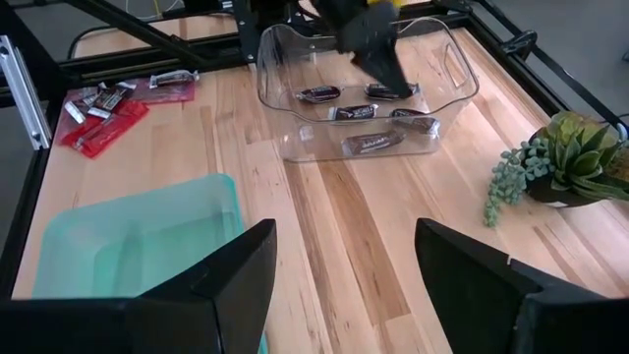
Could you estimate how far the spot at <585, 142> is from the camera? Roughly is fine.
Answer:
about 332 millimetres
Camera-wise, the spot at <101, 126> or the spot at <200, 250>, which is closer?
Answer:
the spot at <200, 250>
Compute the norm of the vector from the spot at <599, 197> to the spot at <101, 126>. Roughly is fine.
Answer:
about 634 millimetres
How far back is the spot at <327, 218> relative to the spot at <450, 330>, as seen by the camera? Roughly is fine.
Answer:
about 304 millimetres
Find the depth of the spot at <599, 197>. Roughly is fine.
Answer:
about 324 millimetres
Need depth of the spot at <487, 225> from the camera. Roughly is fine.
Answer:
about 381 millimetres
